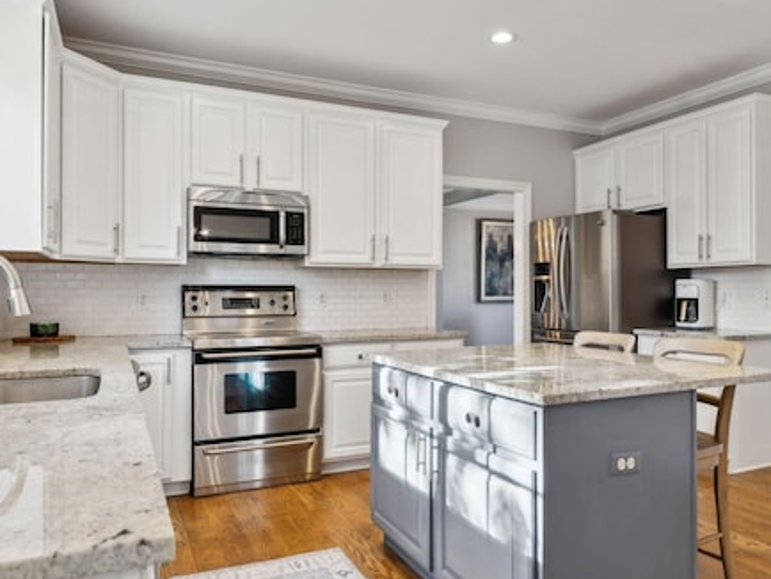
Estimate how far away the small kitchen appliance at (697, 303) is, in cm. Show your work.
Endpoints: (695, 278), (695, 329)
Real span ~ 36.4 cm
Apparent span = 329 - 278 = 51 px
Focal length ~ 620 px
Distance = focal length * real span / apparent span = 620 * 36.4 / 51 = 442.5 cm
